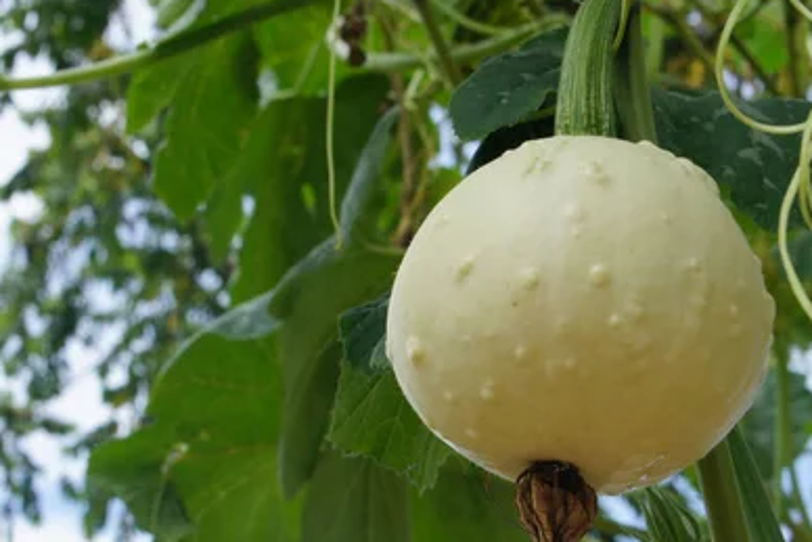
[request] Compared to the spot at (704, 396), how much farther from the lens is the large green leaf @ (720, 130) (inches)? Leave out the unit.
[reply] 5.1
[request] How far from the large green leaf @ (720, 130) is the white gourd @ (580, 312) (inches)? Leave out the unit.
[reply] 6.1
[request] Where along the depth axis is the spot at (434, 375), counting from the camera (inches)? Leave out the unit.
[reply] 17.2
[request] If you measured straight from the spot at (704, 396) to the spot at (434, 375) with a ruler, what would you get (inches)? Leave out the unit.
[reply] 2.2
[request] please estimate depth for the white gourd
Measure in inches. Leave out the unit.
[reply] 16.5
